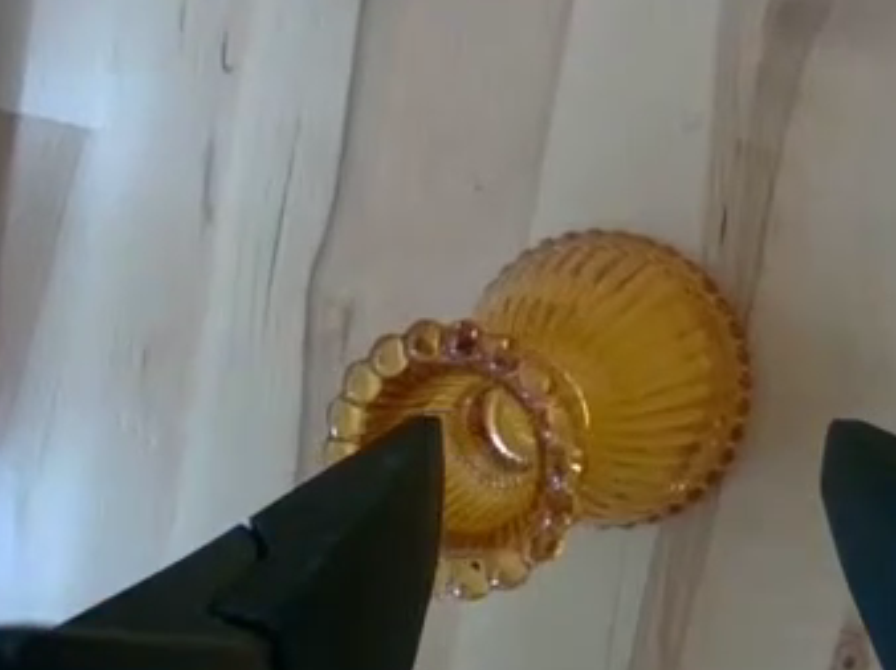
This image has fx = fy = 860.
remaining end effector advance to the amber ribbed holder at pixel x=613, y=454:
1.9 inches
